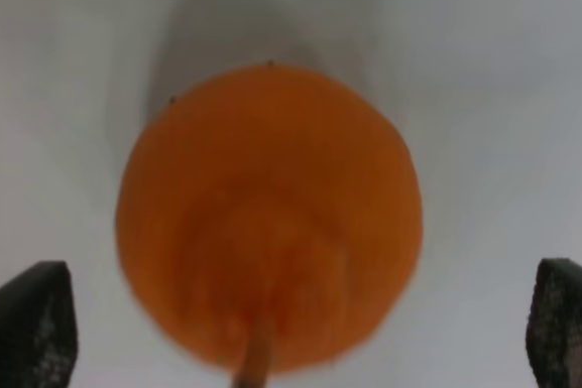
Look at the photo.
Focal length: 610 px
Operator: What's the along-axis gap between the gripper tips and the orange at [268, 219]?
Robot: Roughly 2.4 cm
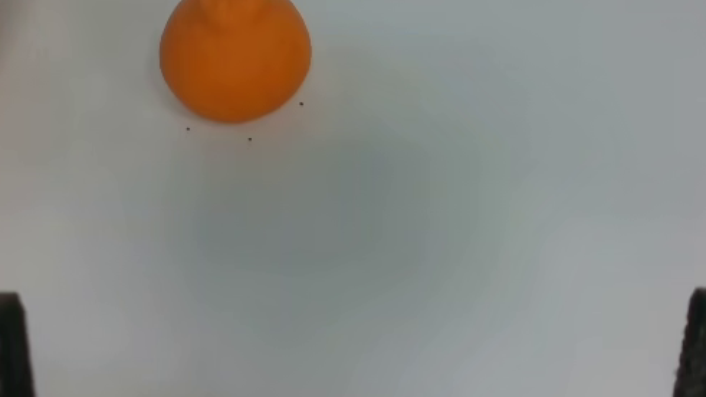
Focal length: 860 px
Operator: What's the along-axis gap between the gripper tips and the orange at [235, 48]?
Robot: Roughly 32.9 cm
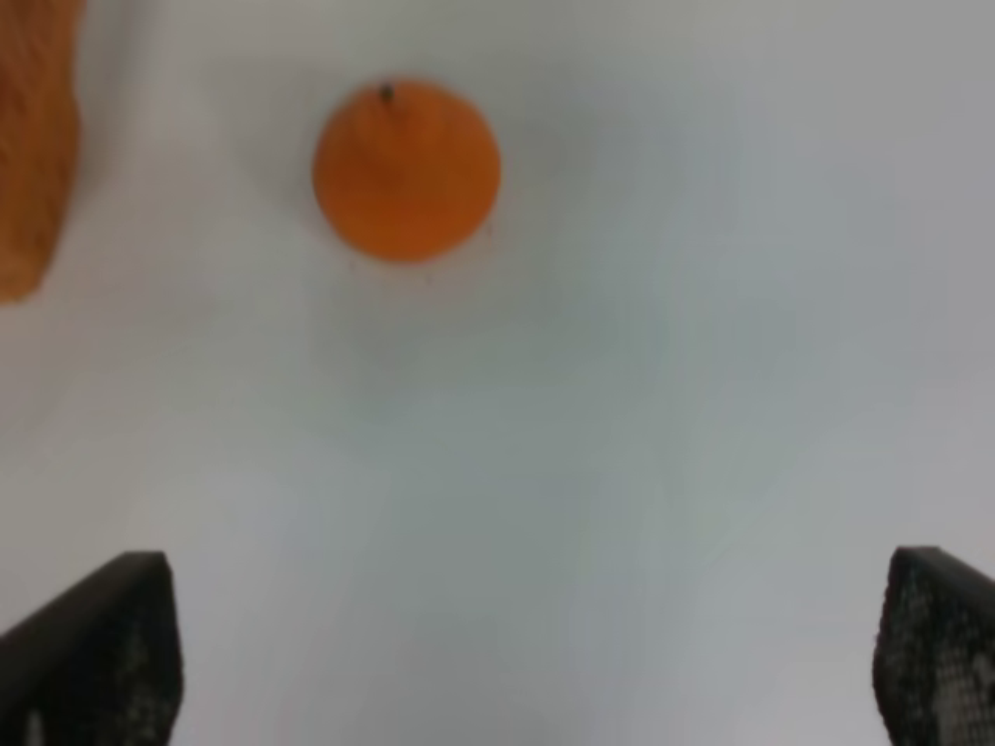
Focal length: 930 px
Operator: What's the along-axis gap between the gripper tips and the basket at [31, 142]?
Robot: Roughly 30.4 cm
